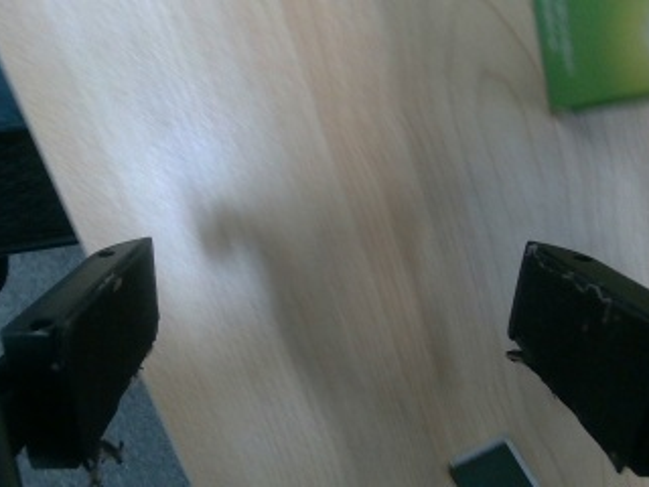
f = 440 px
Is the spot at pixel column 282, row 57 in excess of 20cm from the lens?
No

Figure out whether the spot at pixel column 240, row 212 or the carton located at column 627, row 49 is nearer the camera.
The carton located at column 627, row 49

